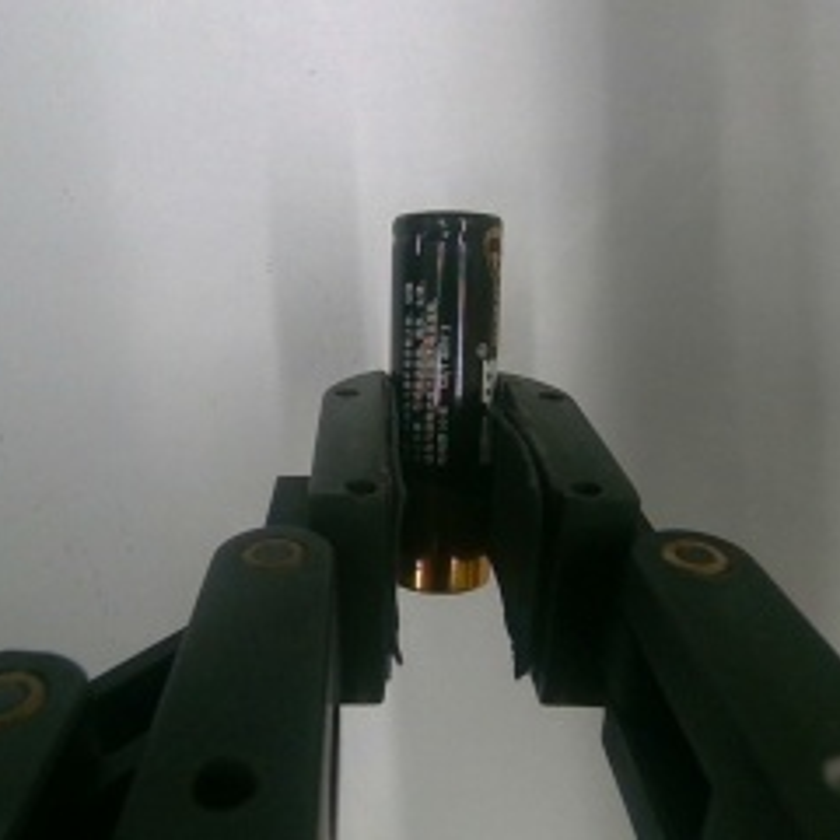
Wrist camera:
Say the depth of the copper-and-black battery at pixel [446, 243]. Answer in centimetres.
9.5 cm
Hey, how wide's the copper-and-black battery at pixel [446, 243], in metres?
0.012 m
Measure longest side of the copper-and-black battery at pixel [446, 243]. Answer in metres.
0.050 m
